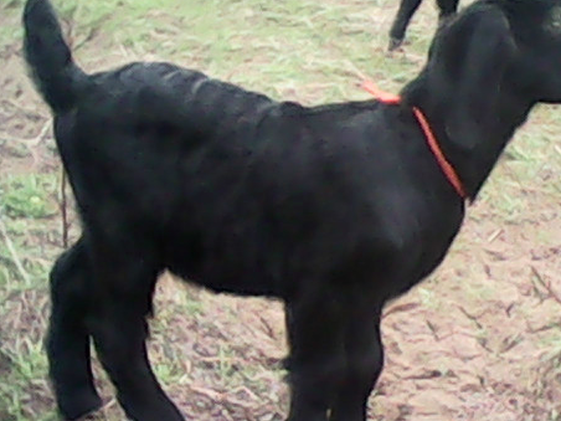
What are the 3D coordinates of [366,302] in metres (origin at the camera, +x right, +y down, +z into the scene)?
(0.19, 0.20, 2.73)

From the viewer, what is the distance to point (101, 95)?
2845 millimetres

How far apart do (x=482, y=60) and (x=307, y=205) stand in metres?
0.49

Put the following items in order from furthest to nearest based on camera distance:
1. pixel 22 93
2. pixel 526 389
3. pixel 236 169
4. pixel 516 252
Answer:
1. pixel 22 93
2. pixel 516 252
3. pixel 526 389
4. pixel 236 169

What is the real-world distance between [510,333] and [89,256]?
1.53 meters

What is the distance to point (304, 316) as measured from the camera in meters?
2.73

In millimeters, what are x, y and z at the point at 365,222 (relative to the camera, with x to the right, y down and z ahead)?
(181, 26, 2649)

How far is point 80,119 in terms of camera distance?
2842mm

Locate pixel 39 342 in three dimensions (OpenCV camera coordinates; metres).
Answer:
(-0.70, 0.38, 3.65)

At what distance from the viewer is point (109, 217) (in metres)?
2.85

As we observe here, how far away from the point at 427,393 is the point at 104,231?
118 cm

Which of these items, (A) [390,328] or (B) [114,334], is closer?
(B) [114,334]

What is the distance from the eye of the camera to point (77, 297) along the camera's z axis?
3049 millimetres

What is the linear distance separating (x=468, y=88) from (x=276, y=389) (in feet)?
4.00

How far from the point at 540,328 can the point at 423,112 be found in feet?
3.75

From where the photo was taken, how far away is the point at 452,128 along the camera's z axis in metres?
2.68

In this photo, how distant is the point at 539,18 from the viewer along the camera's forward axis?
274 cm

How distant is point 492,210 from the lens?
4625mm

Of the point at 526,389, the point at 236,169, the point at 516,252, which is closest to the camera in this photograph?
the point at 236,169

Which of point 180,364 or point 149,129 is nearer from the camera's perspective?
point 149,129

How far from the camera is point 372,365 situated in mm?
2848

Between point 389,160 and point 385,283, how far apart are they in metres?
0.27
